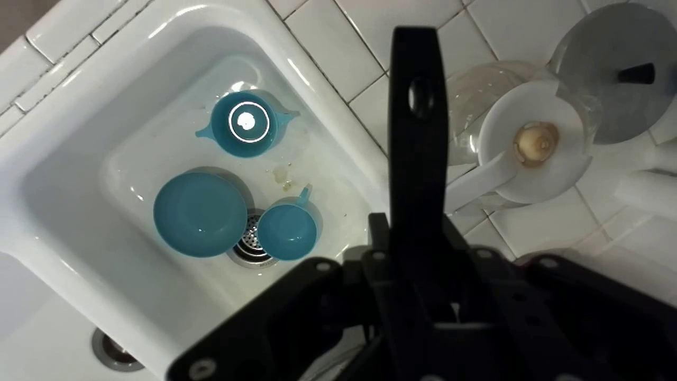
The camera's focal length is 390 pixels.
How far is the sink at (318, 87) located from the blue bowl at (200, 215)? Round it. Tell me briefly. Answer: Roughly 34 cm in a straight line.
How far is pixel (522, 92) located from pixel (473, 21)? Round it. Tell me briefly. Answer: Roughly 16 cm in a straight line.
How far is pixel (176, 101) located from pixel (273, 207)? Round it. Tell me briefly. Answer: Roughly 22 cm in a straight line.
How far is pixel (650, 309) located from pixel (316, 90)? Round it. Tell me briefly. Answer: Roughly 39 cm in a straight line.
